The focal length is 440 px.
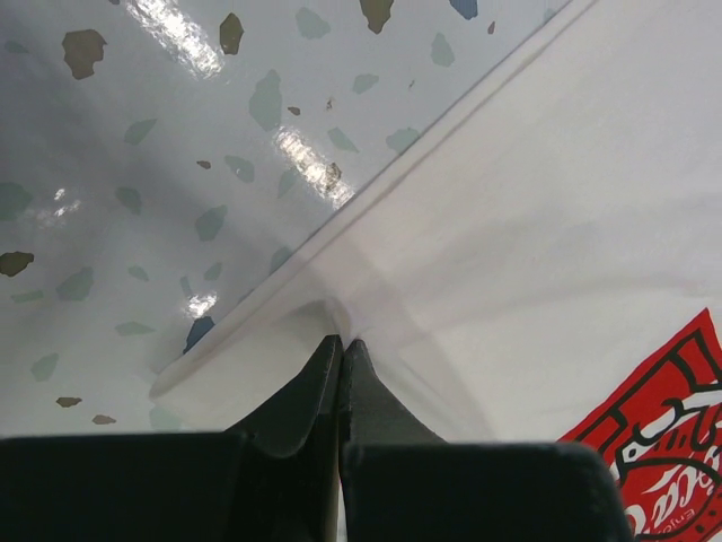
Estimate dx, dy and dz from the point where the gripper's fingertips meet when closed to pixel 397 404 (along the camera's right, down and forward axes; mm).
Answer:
(14, 2, -60)

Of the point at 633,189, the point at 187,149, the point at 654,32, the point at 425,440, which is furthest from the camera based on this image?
the point at 633,189

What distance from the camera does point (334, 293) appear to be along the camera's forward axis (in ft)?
0.68

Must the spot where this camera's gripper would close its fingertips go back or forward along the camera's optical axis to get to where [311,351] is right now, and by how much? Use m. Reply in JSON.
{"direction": "forward", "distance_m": 0.064}

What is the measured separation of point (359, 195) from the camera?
19.7cm

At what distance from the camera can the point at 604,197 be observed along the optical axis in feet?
0.79

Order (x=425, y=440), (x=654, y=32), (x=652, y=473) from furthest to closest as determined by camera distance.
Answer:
(x=652, y=473)
(x=654, y=32)
(x=425, y=440)

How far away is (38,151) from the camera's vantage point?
0.509 ft

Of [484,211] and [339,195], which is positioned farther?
[484,211]

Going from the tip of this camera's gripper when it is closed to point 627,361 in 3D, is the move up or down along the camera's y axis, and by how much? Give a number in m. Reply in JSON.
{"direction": "down", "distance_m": 0.033}

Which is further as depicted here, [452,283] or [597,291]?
[597,291]

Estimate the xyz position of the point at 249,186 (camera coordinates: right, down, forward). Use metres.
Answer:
(-0.049, -0.036, 0.181)

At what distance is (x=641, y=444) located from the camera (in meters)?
0.32

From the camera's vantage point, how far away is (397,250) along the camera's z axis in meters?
0.21

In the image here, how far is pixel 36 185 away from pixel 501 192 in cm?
19.7

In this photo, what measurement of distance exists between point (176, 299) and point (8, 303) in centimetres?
6.0

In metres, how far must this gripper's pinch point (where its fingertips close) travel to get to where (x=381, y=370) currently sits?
0.08

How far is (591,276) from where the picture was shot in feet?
0.84

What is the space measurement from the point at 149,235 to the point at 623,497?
1.242 ft

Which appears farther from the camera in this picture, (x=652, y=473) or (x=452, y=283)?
(x=652, y=473)

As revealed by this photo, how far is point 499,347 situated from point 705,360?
182 mm

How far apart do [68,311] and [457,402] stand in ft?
0.65

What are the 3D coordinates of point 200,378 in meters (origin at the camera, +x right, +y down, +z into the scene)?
(-0.077, 0.047, 0.200)

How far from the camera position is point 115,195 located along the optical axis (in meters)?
0.17

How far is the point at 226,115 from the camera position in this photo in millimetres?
170

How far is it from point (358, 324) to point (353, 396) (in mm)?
122

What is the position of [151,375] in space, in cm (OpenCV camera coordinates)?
(-9.6, 4.4, 19.3)
